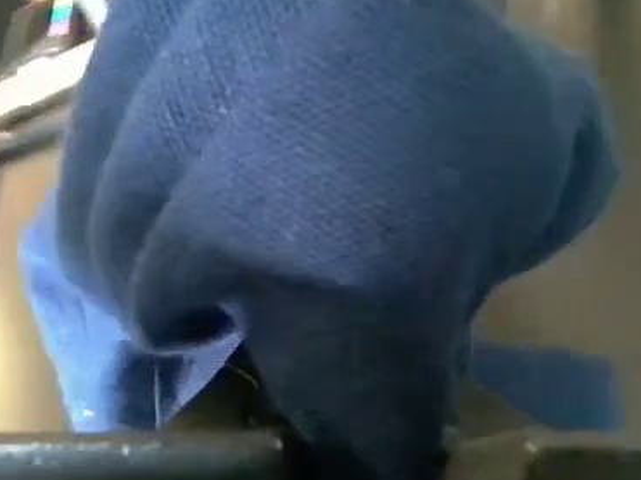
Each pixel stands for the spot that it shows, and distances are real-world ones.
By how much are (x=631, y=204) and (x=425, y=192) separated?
33.2 centimetres

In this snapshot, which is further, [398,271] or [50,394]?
[50,394]

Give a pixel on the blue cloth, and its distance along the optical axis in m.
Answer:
(320, 187), 0.066 m

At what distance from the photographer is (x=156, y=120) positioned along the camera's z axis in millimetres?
71

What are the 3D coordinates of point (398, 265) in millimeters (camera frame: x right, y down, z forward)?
(9, 3, 66)

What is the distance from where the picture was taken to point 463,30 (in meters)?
0.068

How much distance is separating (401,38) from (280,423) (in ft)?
0.151

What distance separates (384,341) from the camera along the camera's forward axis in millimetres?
68

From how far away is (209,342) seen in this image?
0.265ft

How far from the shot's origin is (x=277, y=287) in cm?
6.7

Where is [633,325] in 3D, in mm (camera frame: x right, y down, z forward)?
(163, 45, 308)

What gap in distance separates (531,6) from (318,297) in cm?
50.7

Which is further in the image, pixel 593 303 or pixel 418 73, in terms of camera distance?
pixel 593 303

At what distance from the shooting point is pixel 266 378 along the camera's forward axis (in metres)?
0.068

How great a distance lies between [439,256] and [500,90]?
0.073 ft

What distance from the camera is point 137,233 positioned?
0.251 feet

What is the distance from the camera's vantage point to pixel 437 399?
6.6cm
